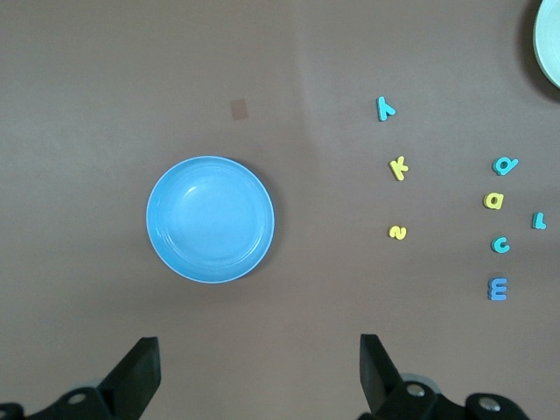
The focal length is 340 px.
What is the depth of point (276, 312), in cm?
56.1
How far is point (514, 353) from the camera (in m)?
0.559
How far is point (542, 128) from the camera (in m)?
0.511
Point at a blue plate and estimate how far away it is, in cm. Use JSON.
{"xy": [211, 212], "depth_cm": 53.6}
